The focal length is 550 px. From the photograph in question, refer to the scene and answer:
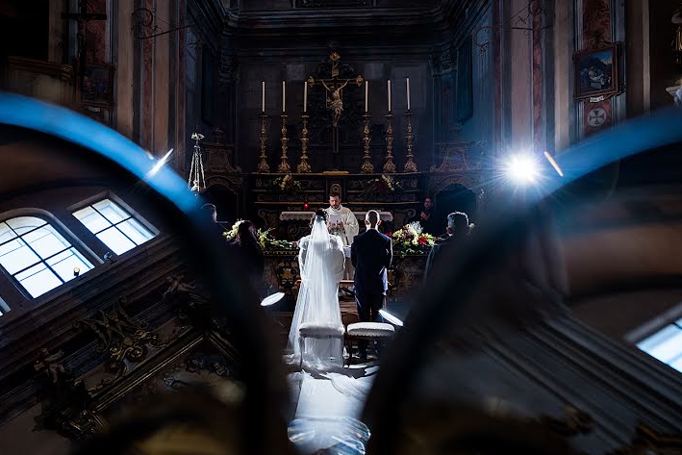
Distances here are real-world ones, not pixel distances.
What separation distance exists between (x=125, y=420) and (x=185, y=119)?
37.2 feet

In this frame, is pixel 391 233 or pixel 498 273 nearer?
pixel 498 273

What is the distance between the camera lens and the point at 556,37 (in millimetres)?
8485

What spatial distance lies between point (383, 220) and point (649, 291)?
11.0 meters

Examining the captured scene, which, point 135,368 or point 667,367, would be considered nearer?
point 667,367

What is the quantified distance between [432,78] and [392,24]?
73.8 inches

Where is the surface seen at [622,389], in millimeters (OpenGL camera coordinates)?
(439, -252, -895)

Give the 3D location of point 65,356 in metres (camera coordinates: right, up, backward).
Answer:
(-1.21, -0.57, -2.39)

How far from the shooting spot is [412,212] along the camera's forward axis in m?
13.1

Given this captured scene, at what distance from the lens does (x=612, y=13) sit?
746 centimetres

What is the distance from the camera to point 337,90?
47.9 ft

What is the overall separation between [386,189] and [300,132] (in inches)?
144

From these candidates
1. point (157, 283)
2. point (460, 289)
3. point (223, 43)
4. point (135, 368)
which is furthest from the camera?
point (223, 43)

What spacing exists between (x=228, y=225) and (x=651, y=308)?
12125 millimetres

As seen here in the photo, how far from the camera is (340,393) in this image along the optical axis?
15.8 feet

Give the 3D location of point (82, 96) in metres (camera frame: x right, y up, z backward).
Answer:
(-3.40, 1.72, -7.05)

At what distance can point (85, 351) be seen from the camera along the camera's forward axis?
95.3 inches

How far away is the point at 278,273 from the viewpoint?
335 inches

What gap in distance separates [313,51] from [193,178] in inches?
251

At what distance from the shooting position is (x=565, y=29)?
27.0 ft

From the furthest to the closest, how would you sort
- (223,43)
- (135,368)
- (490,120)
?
(223,43)
(490,120)
(135,368)

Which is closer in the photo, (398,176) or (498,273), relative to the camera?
(498,273)

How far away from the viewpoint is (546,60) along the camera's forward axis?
870cm
